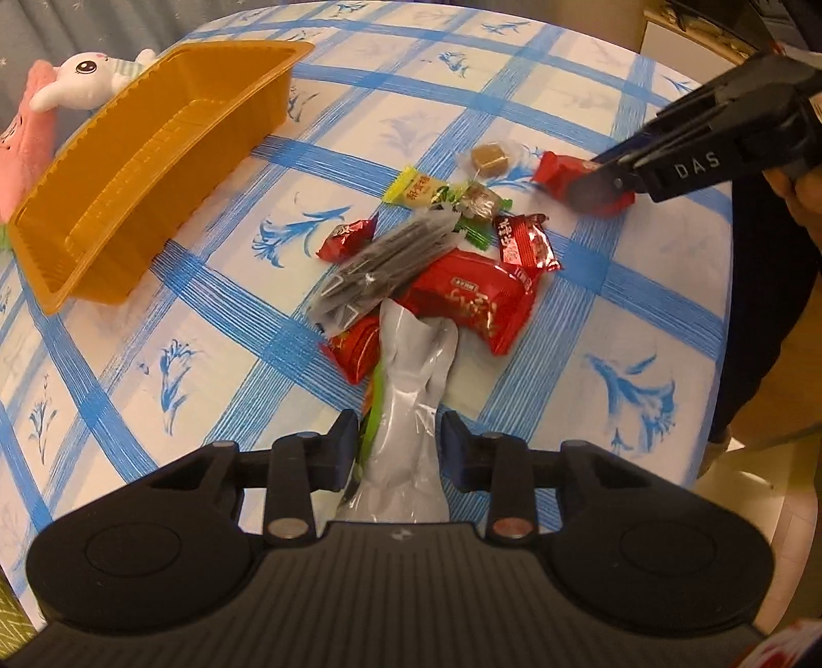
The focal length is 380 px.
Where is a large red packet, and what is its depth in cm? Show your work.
Pixel: (473, 303)
Endpoints: (428, 267), (527, 318)
Size in the image = sqrt((527 - 428)^2 + (318 - 267)^2) = 111 px
Real size: about 5.1 cm
Distance from the camera = focal length * real size / size in the image = 380 * 5.1 / 111 = 17.5 cm
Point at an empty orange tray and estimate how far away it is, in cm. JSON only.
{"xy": [129, 170], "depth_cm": 29.1}
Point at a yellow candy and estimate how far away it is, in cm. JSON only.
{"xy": [411, 188], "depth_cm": 21.8}
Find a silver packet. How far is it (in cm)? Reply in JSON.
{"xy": [411, 391], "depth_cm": 14.8}
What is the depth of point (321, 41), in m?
0.352
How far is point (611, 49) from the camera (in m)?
0.296
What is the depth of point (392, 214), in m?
0.224
